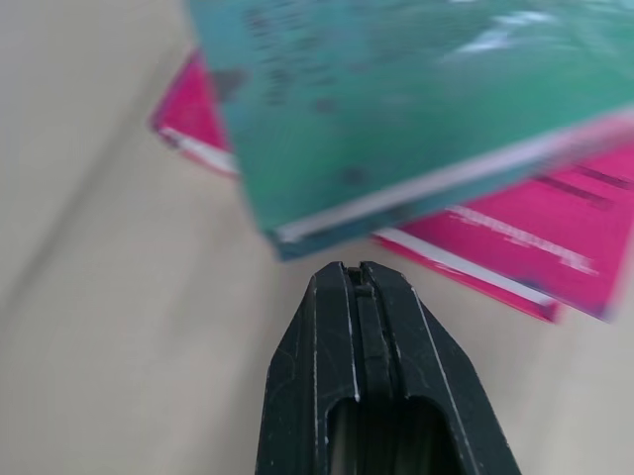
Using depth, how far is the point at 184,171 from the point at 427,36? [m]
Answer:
Best guess: 0.100 meters.
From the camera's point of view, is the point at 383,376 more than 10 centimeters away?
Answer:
nope
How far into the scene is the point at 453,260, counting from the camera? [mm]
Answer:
118 millimeters.
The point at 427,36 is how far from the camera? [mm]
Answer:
Approximately 111 millimeters.
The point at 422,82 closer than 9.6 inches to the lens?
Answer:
yep
